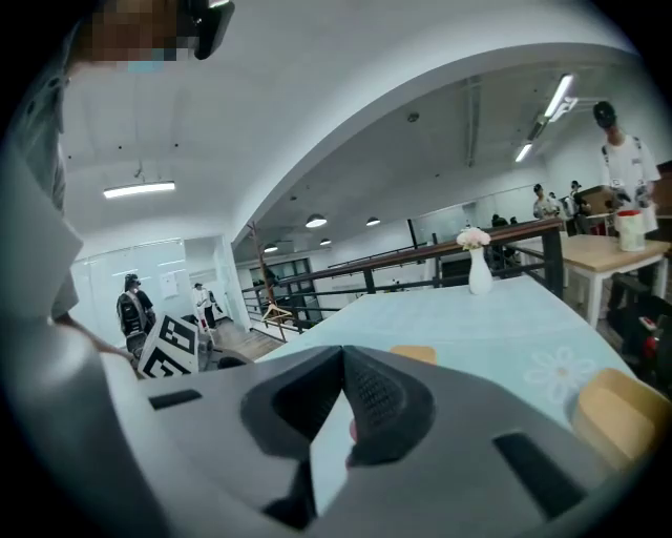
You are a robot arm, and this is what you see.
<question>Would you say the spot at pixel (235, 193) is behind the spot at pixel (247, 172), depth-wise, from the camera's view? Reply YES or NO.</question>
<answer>YES.</answer>
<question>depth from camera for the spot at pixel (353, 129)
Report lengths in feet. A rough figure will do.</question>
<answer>4</answer>
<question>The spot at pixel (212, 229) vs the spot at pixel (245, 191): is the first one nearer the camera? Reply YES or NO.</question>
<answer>NO.</answer>
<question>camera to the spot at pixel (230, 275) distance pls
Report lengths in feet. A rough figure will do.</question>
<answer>10</answer>
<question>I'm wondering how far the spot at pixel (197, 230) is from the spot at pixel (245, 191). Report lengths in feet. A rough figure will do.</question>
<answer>5</answer>
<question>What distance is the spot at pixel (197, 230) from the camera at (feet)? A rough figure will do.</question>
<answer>9</answer>
